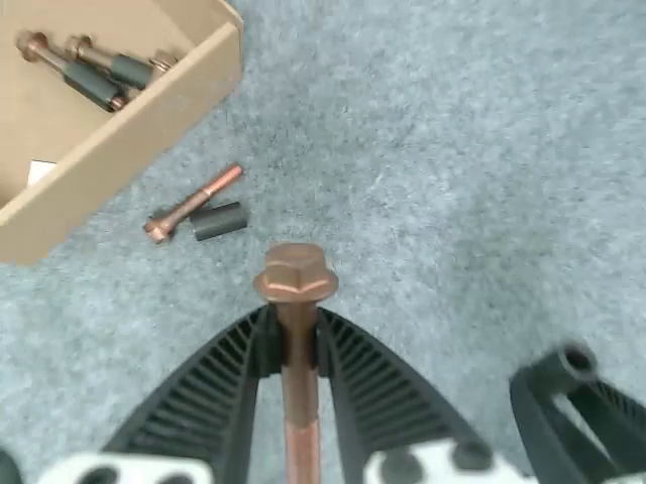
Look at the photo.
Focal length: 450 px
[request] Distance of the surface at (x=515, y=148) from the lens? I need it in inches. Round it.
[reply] 14 in
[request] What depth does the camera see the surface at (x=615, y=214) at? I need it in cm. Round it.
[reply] 36 cm
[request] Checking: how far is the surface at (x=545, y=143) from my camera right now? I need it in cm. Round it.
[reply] 35 cm
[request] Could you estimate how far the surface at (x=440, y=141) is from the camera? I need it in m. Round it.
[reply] 0.34 m
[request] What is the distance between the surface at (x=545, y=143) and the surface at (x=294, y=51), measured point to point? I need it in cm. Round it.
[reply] 20 cm
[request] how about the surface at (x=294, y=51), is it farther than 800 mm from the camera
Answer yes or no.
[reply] no
